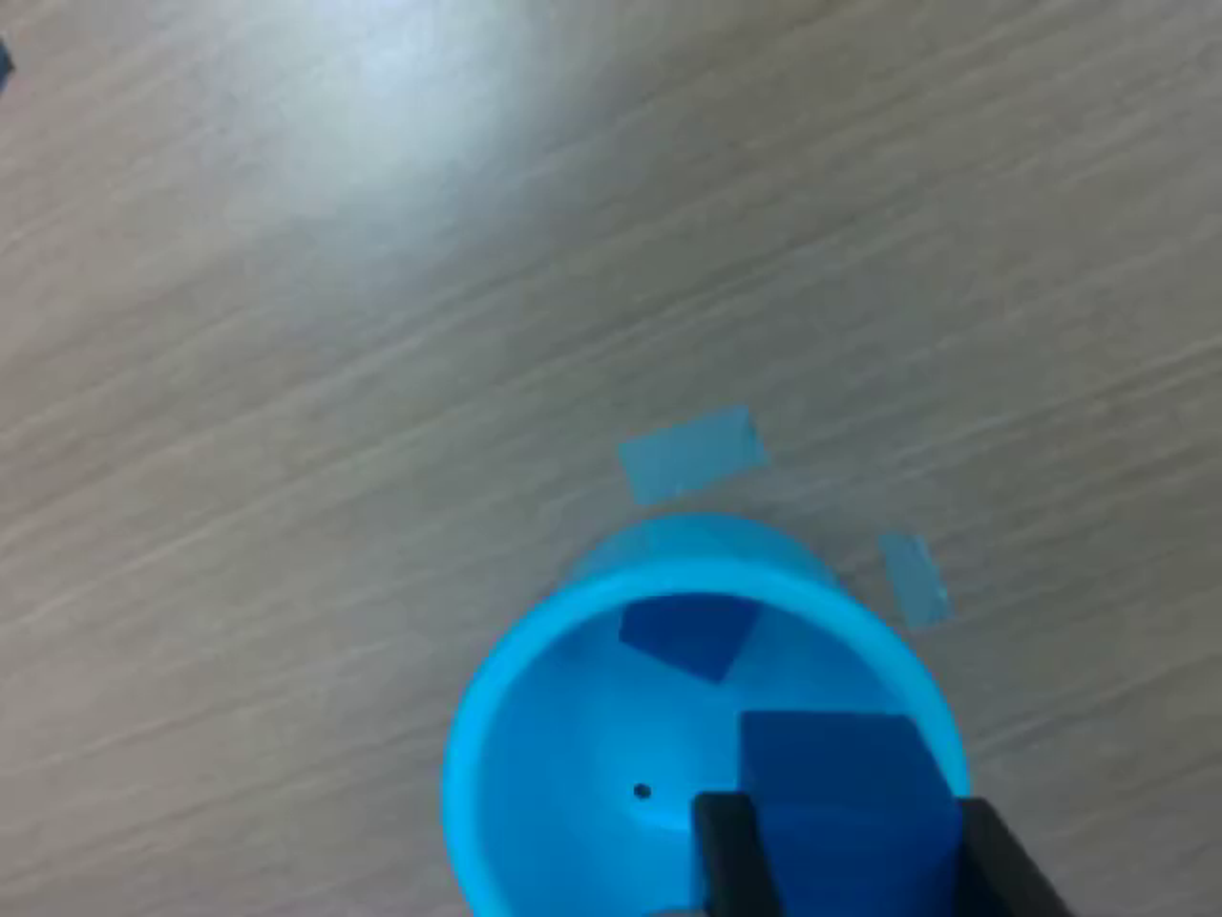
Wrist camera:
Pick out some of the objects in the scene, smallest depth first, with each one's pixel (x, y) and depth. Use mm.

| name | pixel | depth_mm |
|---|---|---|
| blue tape piece | [684, 459] | 286 |
| blue cup | [577, 759] | 286 |
| blue tape piece | [919, 589] | 288 |

